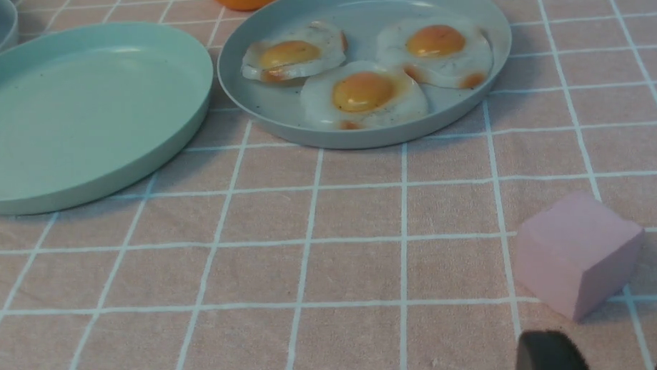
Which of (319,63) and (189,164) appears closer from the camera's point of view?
(189,164)

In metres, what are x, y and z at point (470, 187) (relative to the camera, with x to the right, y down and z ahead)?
(0.075, 0.001, 0.338)

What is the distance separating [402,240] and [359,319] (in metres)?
0.051

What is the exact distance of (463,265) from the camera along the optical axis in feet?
0.983

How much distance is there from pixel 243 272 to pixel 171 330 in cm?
4.3

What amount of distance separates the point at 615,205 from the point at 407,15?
22.6cm

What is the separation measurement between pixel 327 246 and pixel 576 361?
0.750ft

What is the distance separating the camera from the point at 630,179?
32.7 cm

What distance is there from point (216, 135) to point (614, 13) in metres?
0.283

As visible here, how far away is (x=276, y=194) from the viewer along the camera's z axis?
0.355 m

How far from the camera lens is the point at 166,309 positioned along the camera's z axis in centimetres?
30.5

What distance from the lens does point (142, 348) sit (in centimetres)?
29.0

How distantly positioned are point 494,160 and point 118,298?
0.206m

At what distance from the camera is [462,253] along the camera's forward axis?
0.305 m

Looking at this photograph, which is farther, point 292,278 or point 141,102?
point 141,102

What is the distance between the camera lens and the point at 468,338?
10.60 inches

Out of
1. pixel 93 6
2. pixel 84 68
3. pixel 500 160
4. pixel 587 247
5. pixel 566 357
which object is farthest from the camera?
pixel 93 6

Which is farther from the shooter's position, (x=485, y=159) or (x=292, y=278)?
(x=485, y=159)

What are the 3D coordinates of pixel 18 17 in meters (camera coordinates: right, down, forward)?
(-0.263, -0.141, 0.572)

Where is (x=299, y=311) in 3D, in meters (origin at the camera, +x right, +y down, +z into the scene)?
(-0.013, 0.058, 0.292)

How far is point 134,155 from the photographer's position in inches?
15.54

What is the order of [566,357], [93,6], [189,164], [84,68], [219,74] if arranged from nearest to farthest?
[566,357], [189,164], [219,74], [84,68], [93,6]

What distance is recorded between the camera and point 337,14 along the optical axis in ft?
1.621
